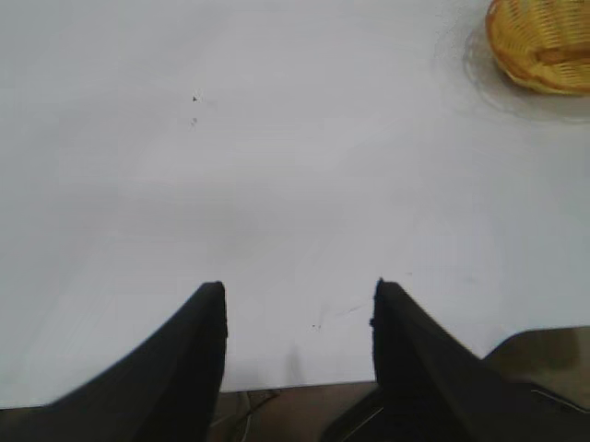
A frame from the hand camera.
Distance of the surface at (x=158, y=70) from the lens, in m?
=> 0.400 m, roughly.
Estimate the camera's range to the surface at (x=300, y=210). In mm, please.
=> Roughly 353 mm from the viewpoint.
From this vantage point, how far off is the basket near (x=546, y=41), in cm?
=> 38.7 cm.
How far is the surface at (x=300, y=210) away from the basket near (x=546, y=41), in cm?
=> ~24.3 cm
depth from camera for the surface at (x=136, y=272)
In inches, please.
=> Its depth is about 13.3 in.
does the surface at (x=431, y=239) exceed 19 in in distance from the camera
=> Nope.
